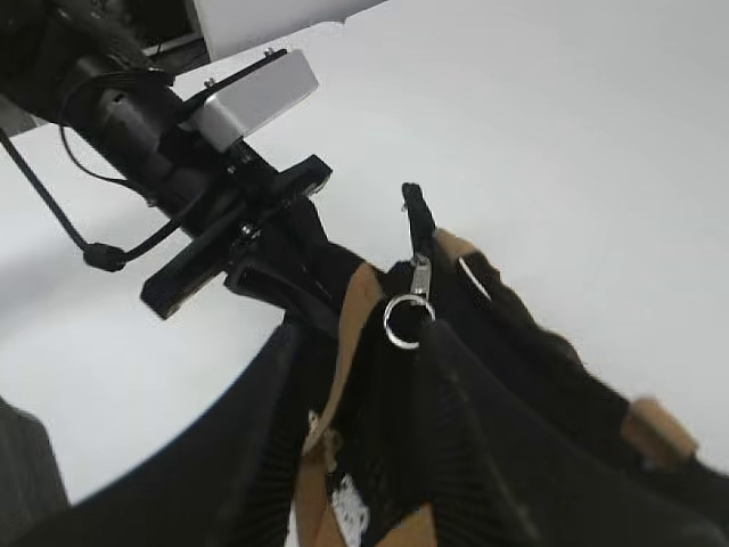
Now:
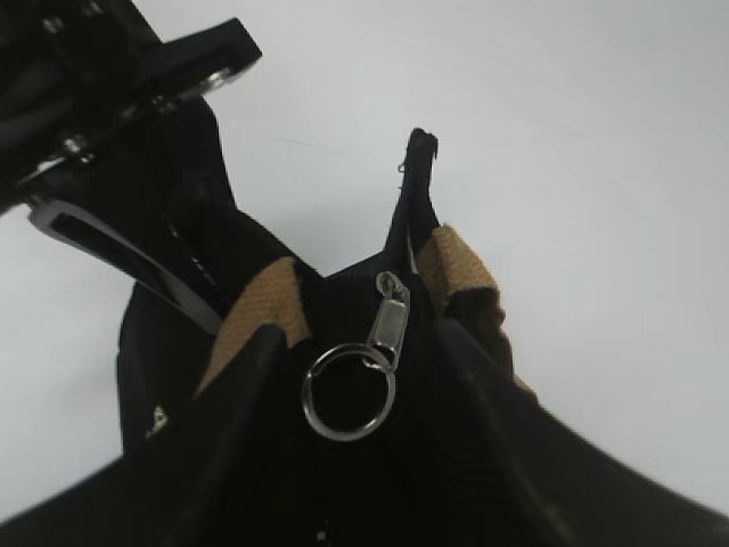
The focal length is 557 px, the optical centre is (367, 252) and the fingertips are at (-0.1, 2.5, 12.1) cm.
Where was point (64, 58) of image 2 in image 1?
[238, 182]
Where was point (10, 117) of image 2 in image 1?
[216, 220]
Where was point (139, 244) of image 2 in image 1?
[289, 278]
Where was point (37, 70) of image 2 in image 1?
[225, 194]
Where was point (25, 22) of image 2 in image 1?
[217, 171]
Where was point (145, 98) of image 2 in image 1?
[276, 202]
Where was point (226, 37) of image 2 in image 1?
[310, 165]
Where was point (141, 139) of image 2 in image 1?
[280, 221]
